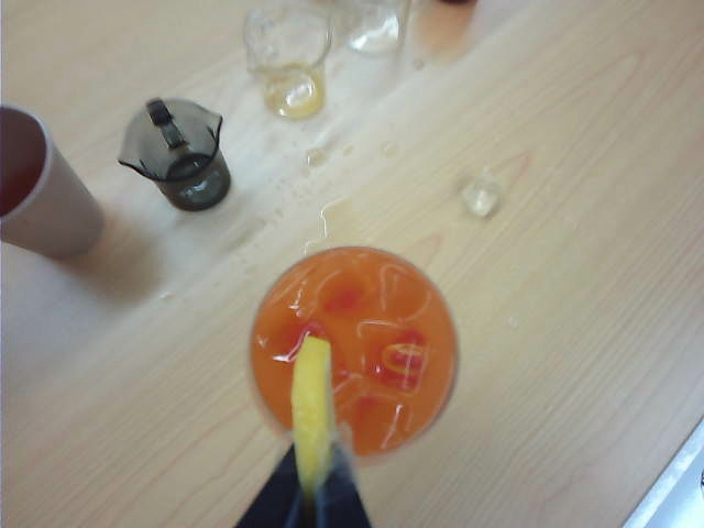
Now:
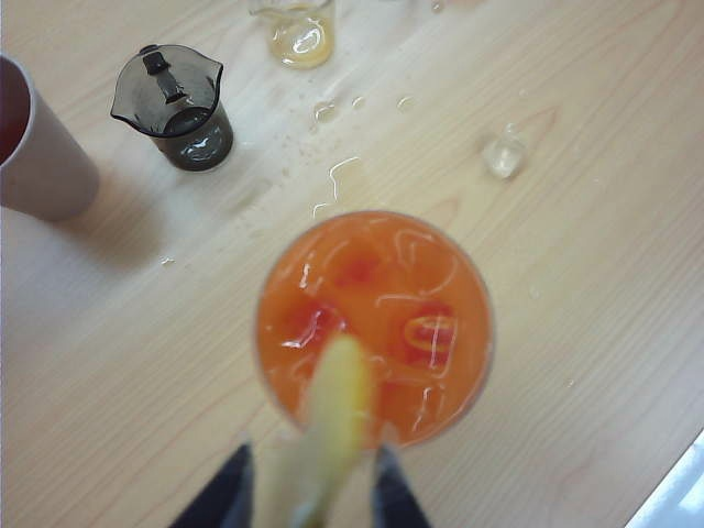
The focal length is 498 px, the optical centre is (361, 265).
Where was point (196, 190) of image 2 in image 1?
[195, 229]
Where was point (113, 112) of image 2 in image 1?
[120, 159]
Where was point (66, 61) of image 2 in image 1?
[76, 110]
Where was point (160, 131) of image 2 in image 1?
[162, 175]
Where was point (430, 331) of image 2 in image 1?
[404, 356]
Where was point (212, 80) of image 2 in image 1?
[212, 130]
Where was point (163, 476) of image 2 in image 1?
[158, 504]
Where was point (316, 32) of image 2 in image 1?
[308, 86]
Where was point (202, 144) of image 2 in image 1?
[202, 187]
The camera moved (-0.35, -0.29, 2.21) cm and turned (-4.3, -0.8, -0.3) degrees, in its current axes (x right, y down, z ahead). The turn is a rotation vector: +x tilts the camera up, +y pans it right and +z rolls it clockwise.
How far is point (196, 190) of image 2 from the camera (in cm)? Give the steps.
Match in image 1: (195, 229)
Lens distortion: small
With the camera's turn undone = (195, 229) rotated by (4.3, 0.8, 0.3) degrees = (202, 191)
Parallax in x = 202 - 196 = 6 px, too small to triangulate
Depth ~ 34.2 cm
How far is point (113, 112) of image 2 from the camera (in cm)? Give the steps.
Match in image 1: (120, 159)
Lens distortion: small
With the camera's turn undone = (120, 159) rotated by (4.3, 0.8, 0.3) degrees = (125, 119)
Parallax in x = 125 - 113 = 12 px
Pixels from centre = 125 - 361 = -236 px
Depth = (focal length * move right - pixels from centre * move ahead) / parallax = (498 * (-0.35) - (-236) * 2.21) / 12 = (-174.3 - (-521.56)) / 12 = 347.26 / 12 = 28.9 cm
